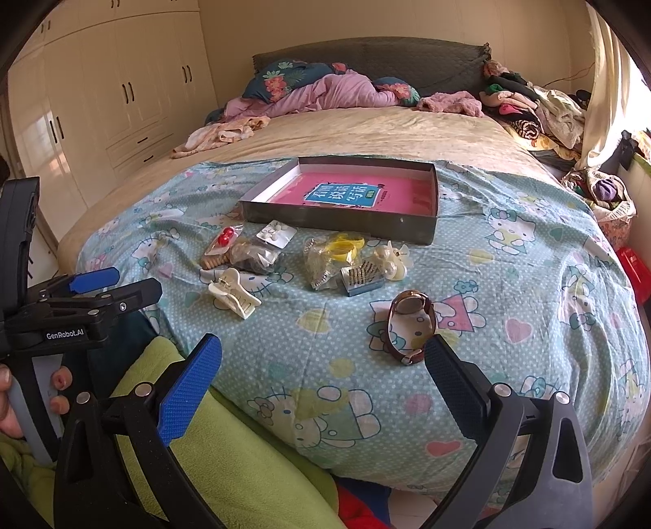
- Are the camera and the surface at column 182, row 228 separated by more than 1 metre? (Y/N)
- N.
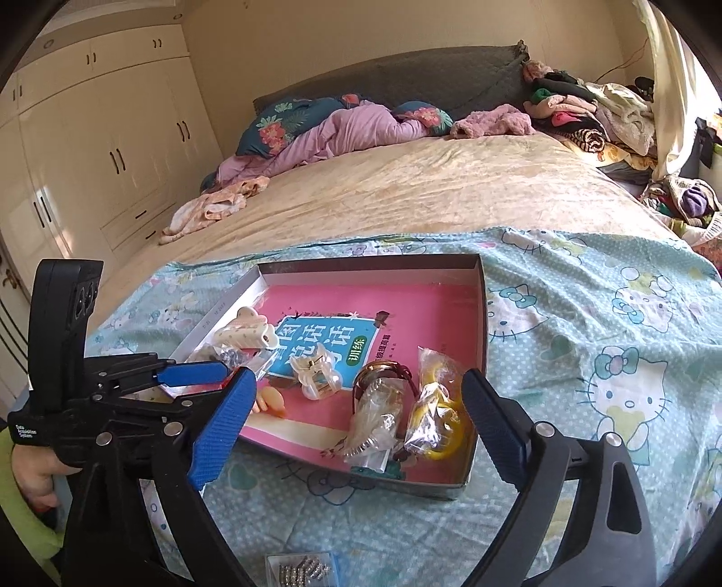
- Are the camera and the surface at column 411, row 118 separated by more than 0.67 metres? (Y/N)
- Y.
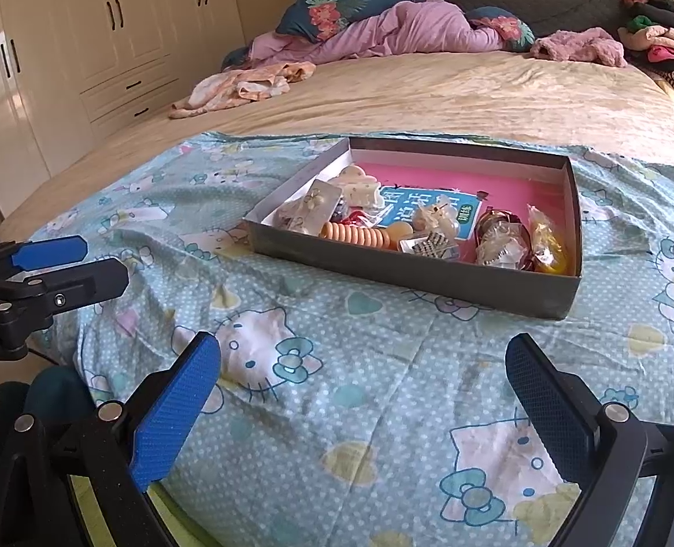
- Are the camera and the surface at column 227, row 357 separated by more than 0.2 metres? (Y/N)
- Y.
